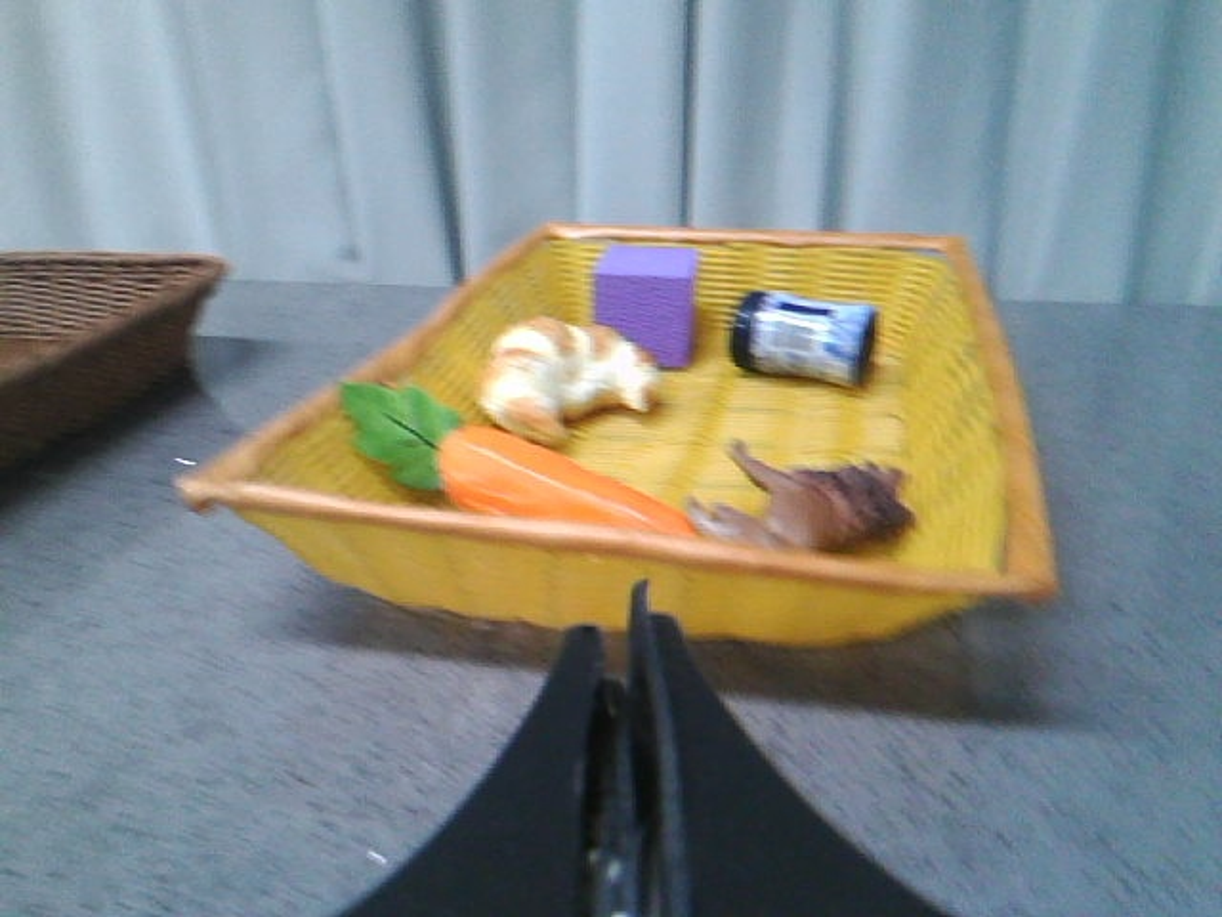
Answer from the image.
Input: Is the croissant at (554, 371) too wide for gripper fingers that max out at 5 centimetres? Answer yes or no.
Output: yes
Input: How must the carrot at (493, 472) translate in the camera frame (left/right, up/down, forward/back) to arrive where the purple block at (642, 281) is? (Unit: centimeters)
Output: right 7.0; up 10.7; forward 15.5
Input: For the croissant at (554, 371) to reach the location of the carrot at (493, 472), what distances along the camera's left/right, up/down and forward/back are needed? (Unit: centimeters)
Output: left 2.1; down 5.0; back 10.2
